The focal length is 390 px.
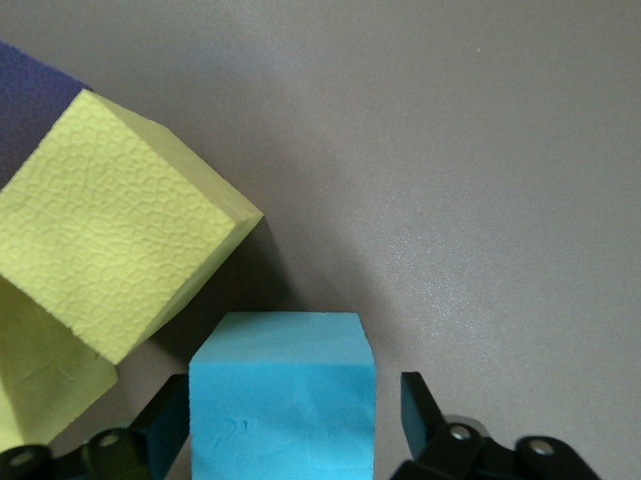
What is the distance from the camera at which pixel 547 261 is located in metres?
0.183

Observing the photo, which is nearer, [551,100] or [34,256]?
[34,256]

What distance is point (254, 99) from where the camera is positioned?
17.3 centimetres

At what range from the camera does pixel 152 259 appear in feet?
0.384

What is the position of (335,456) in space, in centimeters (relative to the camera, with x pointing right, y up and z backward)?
(0.4, -6.9, -12.3)

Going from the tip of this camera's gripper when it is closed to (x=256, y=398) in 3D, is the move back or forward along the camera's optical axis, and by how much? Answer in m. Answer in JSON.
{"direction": "back", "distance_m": 0.042}

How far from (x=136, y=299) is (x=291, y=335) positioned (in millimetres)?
57

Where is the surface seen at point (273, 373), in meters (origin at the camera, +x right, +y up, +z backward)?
(-0.015, -0.041, -0.122)

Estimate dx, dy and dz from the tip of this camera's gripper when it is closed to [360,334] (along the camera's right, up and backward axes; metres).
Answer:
(0.025, 0.023, 0.012)

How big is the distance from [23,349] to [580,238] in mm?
237

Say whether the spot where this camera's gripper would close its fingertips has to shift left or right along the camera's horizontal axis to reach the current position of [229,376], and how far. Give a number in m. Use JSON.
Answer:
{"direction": "left", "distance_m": 0.018}

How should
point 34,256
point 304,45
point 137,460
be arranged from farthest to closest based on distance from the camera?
point 304,45, point 34,256, point 137,460

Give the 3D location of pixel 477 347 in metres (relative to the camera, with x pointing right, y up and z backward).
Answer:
(0.075, -0.051, -0.186)

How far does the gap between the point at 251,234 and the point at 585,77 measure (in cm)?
16.9

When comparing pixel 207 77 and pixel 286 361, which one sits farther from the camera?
pixel 207 77

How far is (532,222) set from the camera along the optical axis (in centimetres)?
18.1

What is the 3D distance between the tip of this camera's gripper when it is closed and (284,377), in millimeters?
46

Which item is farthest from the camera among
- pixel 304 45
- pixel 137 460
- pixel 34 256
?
pixel 304 45

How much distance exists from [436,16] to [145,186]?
0.475 feet

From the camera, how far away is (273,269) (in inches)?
7.12

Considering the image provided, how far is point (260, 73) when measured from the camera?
0.172 meters

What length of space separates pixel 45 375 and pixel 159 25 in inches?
5.96

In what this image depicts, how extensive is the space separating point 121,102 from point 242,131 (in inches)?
2.17

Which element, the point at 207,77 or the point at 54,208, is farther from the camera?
the point at 207,77

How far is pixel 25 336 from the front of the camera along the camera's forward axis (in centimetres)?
13.9

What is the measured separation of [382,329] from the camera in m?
0.185

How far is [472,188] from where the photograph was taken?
0.179 meters
